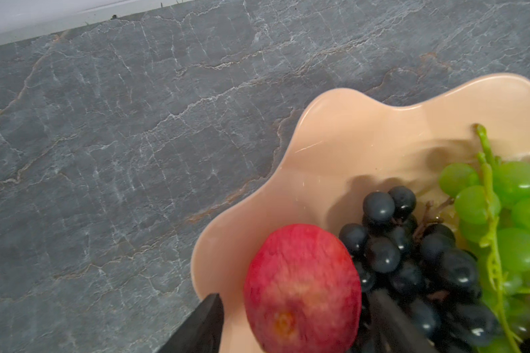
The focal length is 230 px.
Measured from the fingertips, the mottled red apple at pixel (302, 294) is 0.9 centimeters away.
